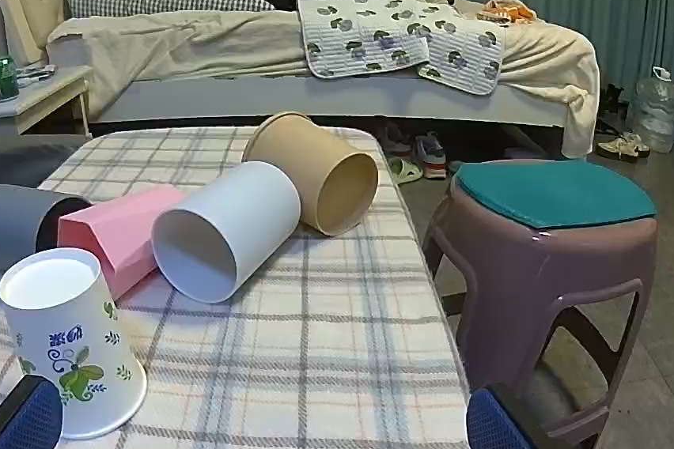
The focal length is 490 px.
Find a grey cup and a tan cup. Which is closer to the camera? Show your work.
Grey cup: at (9, 228), depth ≈ 32.0 cm
Tan cup: at (315, 181), depth ≈ 36.2 cm
Depths: 32.0 < 36.2
Closer to the camera: grey cup
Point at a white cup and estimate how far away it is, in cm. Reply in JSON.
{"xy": [226, 232], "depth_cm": 29.6}
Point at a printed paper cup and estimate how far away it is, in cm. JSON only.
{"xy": [72, 339], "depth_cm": 20.8}
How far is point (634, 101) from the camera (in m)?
2.202
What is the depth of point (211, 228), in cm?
30.8
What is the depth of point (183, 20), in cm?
146.8
